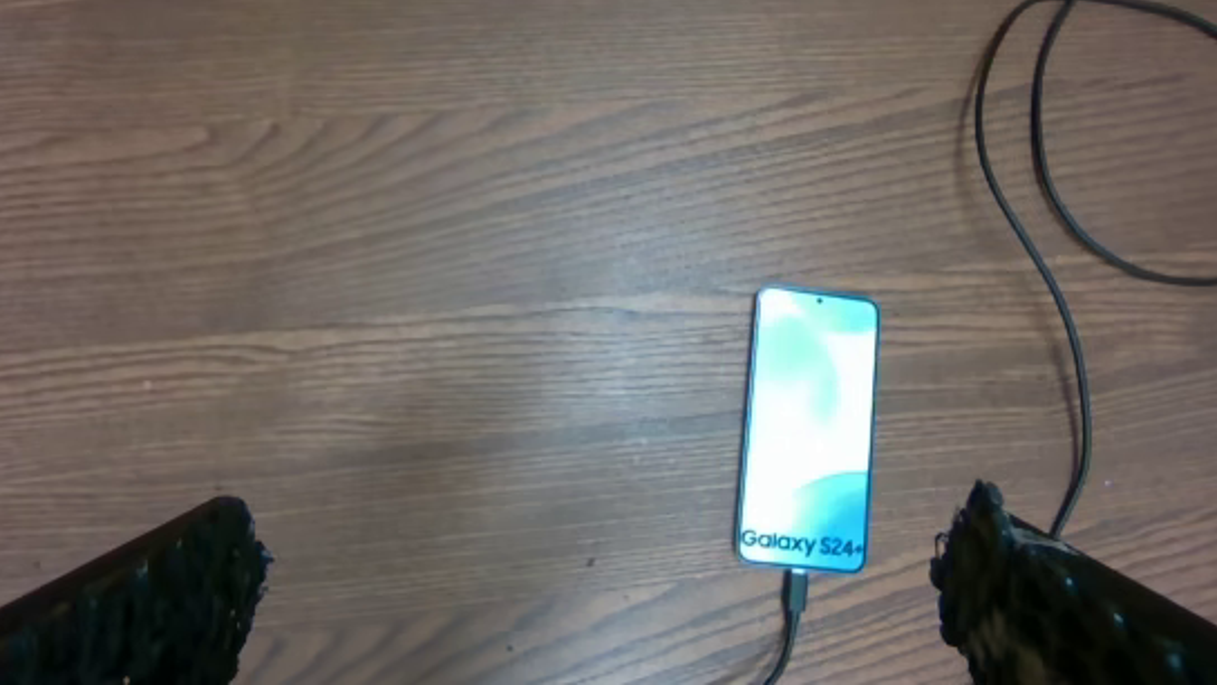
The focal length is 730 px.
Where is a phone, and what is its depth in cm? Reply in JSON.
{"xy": [804, 498], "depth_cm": 41.3}
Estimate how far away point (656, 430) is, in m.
0.418
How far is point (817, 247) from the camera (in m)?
0.447
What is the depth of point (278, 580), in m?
0.383
